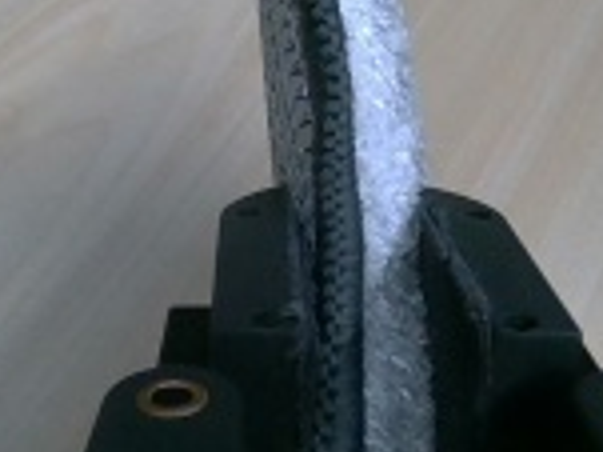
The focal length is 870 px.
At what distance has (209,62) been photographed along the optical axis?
241 mm

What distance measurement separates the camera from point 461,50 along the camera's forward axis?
269 millimetres

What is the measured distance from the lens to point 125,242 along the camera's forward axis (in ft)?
0.675

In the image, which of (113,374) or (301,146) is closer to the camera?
(301,146)

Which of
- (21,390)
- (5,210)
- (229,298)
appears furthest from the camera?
(5,210)

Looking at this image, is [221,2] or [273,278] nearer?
[273,278]

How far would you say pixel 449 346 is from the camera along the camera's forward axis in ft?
0.287

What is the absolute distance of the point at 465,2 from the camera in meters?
0.282

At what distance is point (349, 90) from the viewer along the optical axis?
0.354 ft

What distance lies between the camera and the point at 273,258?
93 mm

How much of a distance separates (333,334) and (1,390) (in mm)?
113

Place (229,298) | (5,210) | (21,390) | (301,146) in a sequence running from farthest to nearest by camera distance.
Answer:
1. (5,210)
2. (21,390)
3. (301,146)
4. (229,298)

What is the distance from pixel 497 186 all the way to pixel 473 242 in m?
0.156

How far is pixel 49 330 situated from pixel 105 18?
0.312 feet

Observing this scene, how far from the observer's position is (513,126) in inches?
10.16

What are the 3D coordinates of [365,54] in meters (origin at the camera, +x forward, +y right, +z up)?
(0.116, 0.008, 0.023)

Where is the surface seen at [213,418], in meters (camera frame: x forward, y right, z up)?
(0.070, -0.007, -0.015)

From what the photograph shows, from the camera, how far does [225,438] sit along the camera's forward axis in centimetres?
6.8

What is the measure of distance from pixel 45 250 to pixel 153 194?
3.0 cm

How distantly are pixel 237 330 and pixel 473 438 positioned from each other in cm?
2.4

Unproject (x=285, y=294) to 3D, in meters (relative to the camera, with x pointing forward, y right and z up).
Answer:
(0.085, -0.002, -0.007)

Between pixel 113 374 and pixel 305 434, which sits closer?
pixel 305 434
